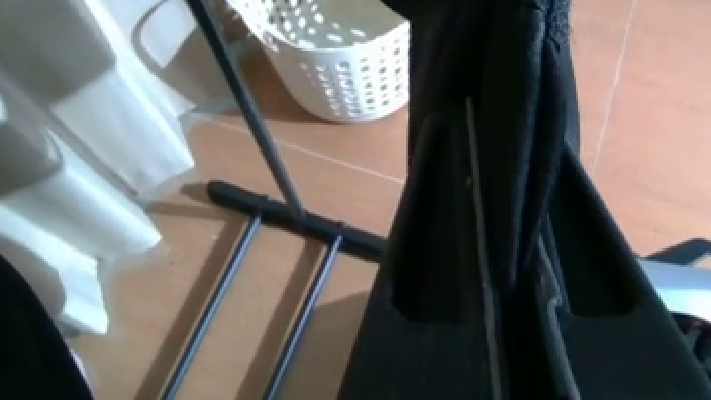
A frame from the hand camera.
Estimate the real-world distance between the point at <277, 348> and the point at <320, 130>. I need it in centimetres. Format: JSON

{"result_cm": 44.8}

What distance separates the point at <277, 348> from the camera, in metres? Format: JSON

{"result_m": 1.258}

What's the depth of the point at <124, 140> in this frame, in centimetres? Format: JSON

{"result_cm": 121.6}

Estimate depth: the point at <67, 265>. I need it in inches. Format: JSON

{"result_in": 47.7}

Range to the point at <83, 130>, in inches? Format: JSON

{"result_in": 44.9}

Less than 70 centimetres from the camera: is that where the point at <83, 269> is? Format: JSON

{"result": false}

